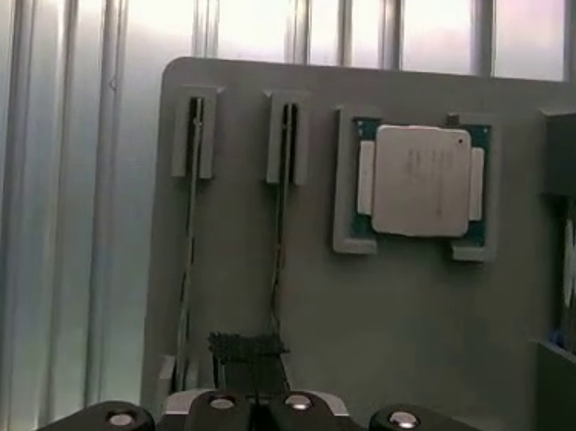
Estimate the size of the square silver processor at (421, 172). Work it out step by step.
Real size ≈ 4.2 cm
Edges: (419, 237), (424, 128)
Size in the image = √((424 - 419)² + (237 - 128)²) = 109 px
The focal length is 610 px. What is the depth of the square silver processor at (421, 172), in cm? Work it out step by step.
Depth = focal length · real size / size in the image = 610 · 4.2 / 109 = 23.5 cm
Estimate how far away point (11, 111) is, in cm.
26.1
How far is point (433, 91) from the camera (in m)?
0.252
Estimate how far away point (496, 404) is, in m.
0.244
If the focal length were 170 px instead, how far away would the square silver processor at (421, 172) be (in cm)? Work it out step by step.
Depth = focal length · real size / size in the image = 170 · 4.2 / 109 = 6.6 cm
